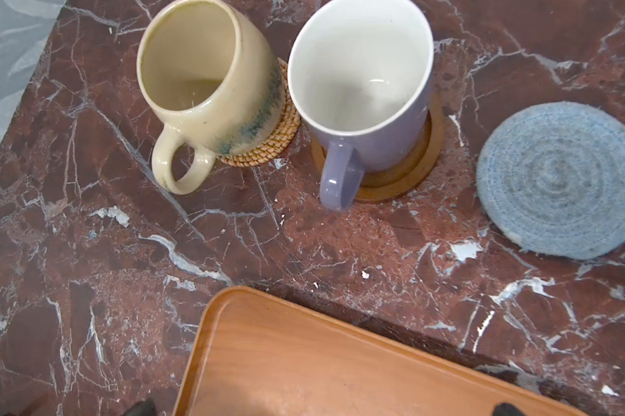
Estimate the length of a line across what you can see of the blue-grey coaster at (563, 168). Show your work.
Physical size ≈ 10.4 cm
Opposite edges: (551, 254), (576, 103)
Apparent size = √((576 − 551)² + (254 − 103)²) = 153 px
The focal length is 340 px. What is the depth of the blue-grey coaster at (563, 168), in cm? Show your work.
Distance = focal length × physical size / apparent size = 340 × 10.4 / 153 = 23.1 cm
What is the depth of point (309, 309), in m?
0.28
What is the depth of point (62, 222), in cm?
37.3
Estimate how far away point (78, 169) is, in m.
0.38
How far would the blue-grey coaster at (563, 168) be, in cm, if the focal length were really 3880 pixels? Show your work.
Distance = focal length × physical size / apparent size = 3880 × 10.4 / 153 = 263.7 cm
